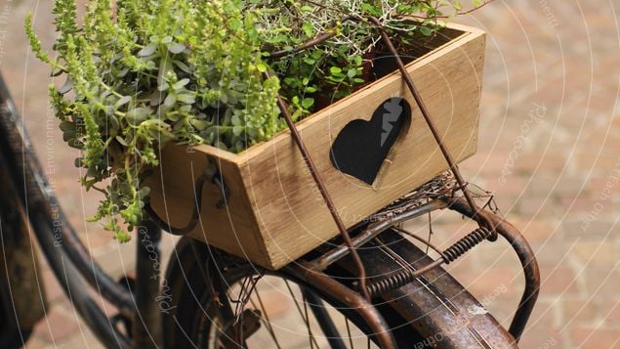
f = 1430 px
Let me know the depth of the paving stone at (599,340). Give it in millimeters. 2265 mm
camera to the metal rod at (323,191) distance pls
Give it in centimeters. 130.0 cm
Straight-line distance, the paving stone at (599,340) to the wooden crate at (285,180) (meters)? 1.087 m
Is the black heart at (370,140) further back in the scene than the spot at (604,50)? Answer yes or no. no
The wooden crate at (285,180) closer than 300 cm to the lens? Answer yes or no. yes
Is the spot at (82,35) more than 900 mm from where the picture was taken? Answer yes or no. yes
